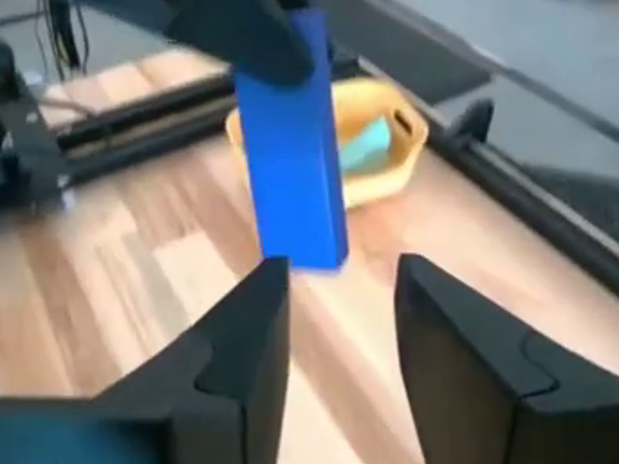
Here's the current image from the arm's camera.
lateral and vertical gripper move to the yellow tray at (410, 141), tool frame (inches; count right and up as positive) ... +3.6, -3.5
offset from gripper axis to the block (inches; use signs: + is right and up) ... -0.3, +0.1
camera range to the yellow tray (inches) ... 19.7
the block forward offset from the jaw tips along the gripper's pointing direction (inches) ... 2.9
